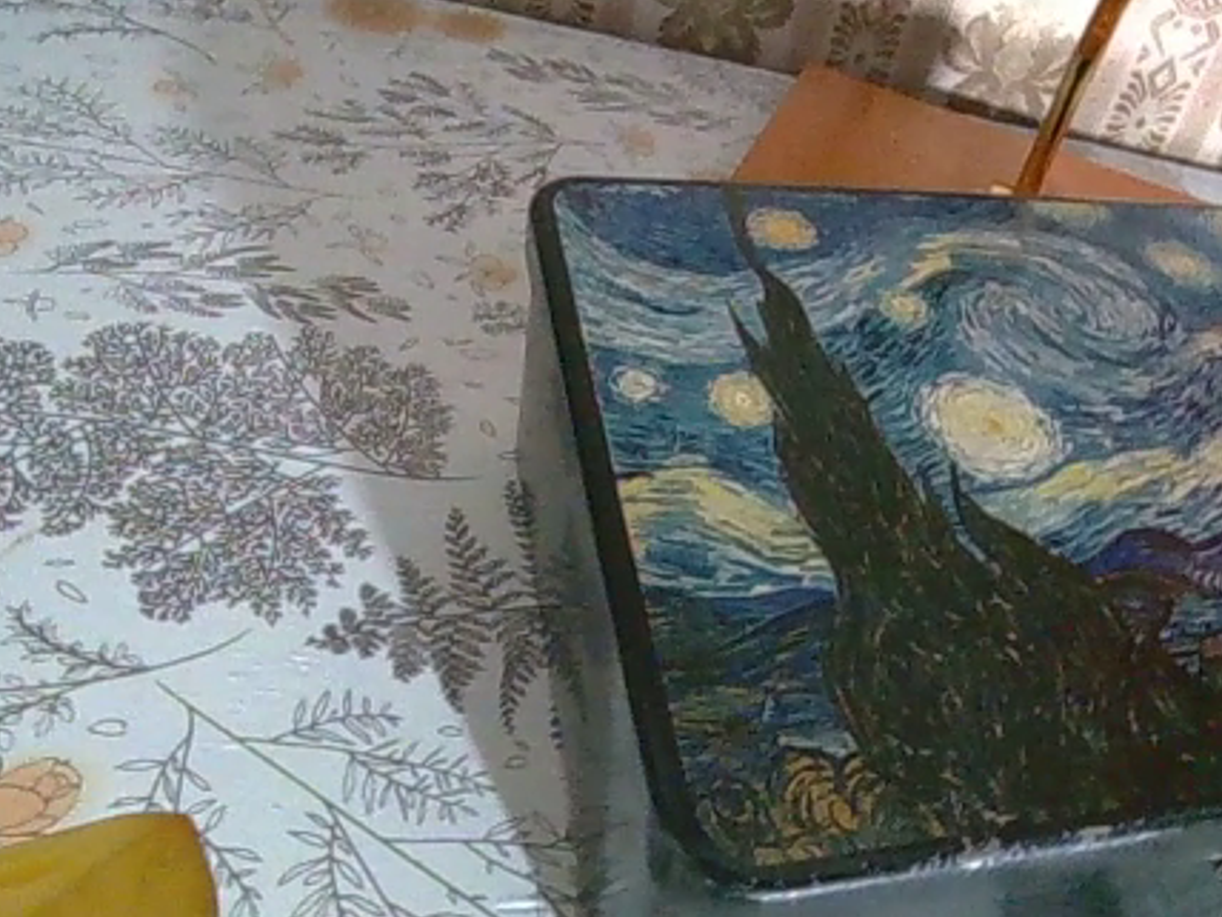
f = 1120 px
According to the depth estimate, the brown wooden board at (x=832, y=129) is 0.450 meters from the camera.
